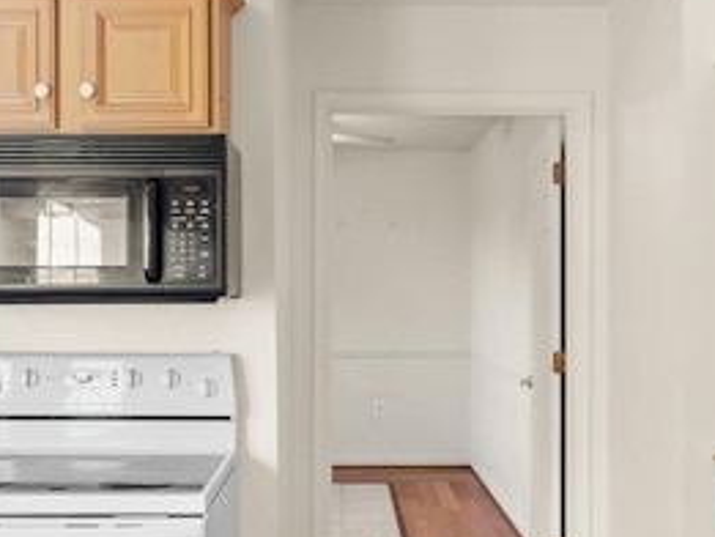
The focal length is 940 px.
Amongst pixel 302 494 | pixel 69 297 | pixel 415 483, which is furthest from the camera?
pixel 415 483

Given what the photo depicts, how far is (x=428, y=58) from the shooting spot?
3460mm

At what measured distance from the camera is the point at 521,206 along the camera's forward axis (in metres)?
5.04

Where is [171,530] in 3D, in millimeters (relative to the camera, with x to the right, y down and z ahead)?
(-394, 555, 1970)

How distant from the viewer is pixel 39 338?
256 cm

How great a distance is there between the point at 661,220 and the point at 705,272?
0.26 metres

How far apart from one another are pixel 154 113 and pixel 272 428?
885mm

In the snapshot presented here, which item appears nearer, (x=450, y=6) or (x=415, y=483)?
(x=450, y=6)

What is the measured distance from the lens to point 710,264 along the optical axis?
8.58 ft

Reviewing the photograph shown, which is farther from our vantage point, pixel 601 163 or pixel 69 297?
pixel 601 163

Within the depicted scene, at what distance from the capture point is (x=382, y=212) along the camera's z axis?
693 centimetres

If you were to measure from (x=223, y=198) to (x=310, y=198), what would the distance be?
1.10 m

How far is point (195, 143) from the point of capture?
2.28 metres

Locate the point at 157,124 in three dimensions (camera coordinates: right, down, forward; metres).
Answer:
(-0.48, -0.34, 2.30)

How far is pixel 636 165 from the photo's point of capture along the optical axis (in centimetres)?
308

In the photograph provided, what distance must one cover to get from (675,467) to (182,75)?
1.74 m

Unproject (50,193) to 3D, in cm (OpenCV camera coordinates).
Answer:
(-73, -18, 227)

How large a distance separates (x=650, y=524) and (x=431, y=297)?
159 inches

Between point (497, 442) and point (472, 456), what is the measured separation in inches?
37.6

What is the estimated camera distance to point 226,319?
257 cm

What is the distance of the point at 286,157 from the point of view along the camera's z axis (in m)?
3.02

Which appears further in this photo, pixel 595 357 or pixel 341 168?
pixel 341 168

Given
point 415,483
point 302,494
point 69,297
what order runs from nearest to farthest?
point 69,297
point 302,494
point 415,483
